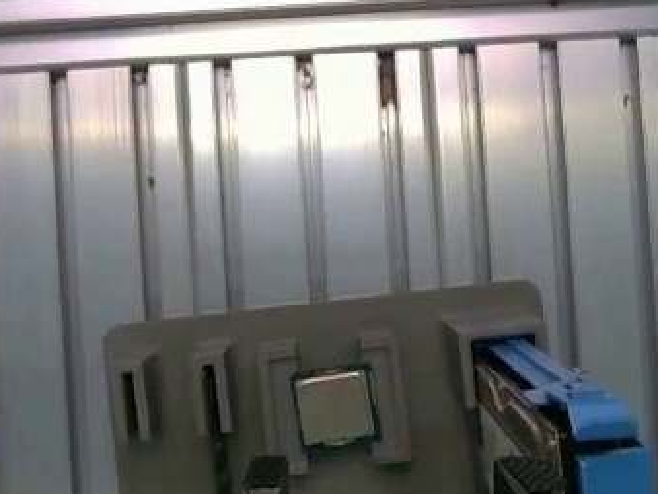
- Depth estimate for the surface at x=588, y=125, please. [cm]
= 37.2
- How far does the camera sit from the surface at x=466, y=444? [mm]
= 369
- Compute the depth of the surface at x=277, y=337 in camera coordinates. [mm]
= 367
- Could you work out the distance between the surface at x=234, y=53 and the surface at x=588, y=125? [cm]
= 17.7
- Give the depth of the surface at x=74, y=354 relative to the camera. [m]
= 0.378
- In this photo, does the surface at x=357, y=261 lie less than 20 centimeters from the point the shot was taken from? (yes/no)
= No.
